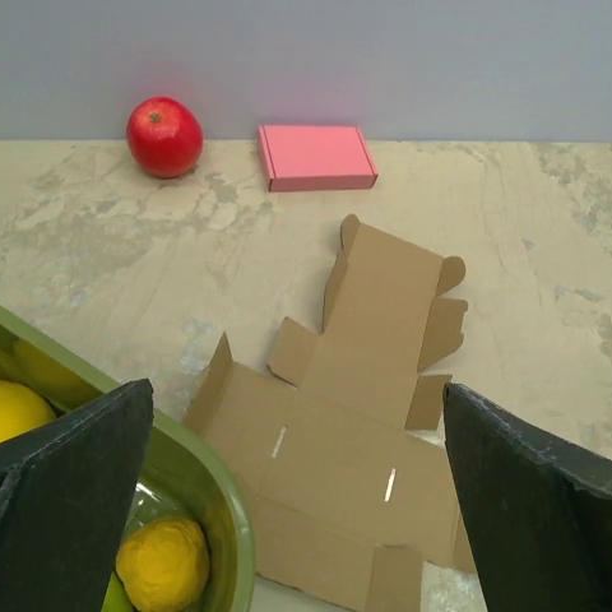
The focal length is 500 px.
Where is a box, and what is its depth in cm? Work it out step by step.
Position in the image: (307, 158)
Endpoints: (263, 158), (370, 158)
Span in the image = 370 − 263 = 107 px
Actual span ≈ 12.9 cm
Depth = focal length × actual span ÷ span in the image = 500 × 12.9 ÷ 107 = 60.3 cm
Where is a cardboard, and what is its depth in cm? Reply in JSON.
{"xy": [353, 497], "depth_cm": 42.3}
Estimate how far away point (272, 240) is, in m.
0.535
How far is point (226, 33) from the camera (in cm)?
47.8
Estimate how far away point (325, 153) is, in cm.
58.1
